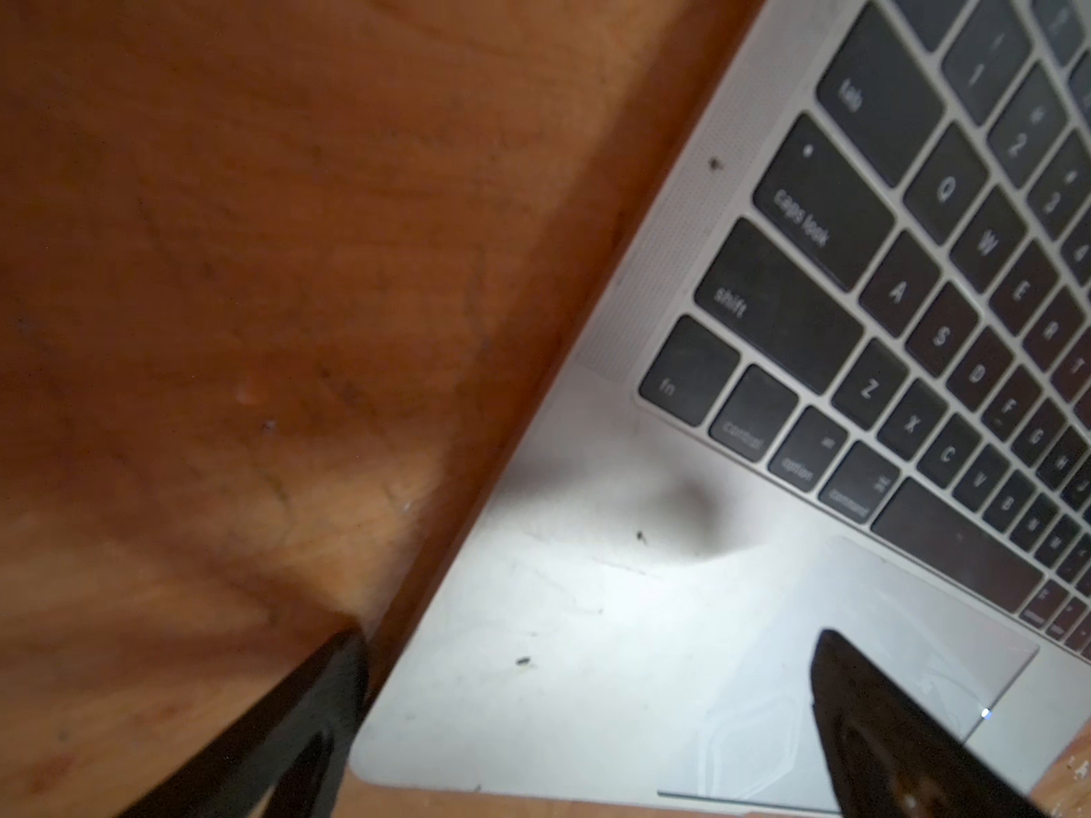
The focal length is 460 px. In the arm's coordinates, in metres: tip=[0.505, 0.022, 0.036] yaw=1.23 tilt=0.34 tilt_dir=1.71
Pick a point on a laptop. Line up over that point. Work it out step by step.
Laptop: pixel (876, 424)
Spot straight below the gripper: (570, 622)
Gap right in the image: about 0.076 m
Gap up in the image: about 0.037 m
Image right, in the arm's axes = (cos(yaw), sin(yaw)) = (cos(1.23), sin(1.23)) = (0.334, 0.942)
Image up, in the arm's axes = (-sin(yaw), cos(yaw)) = (-0.942, 0.334)
Move = gap right * image right + gap up * image up = 0.076 * (0.334, 0.942) + 0.037 * (-0.942, 0.334) = (-0.009, 0.084) m
Goal = tip + move = (0.505, 0.022) + (-0.009, 0.084) = (0.496, 0.106) m
Length of the move = sqrt((-0.009)^2 + 0.084^2) = 0.084 m
Lined up already (within 0.02 m)? 0.084 >= 0.02, so no
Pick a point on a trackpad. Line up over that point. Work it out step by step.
Trackpad: pixel (953, 657)
Spot straight below the gripper: (570, 622)
Gap right in the image: about 0.139 m
Gap up in the image: about -0.055 m
Image right, in the arm's axes = (cos(yaw), sin(yaw)) = (cos(1.23), sin(1.23)) = (0.334, 0.942)
Image up, in the arm's axes = (-sin(yaw), cos(yaw)) = (-0.942, 0.334)
Move = gap right * image right + gap up * image up = 0.139 * (0.334, 0.942) + (-0.055) * (-0.942, 0.334) = (0.098, 0.113) m
Goal = tip + move = (0.505, 0.022) + (0.098, 0.113) = (0.603, 0.135) m
Length of the move = sqrt(0.098^2 + 0.113^2) = 0.150 m
Lined up already (within 0.02 m)? 0.150 >= 0.02, so no
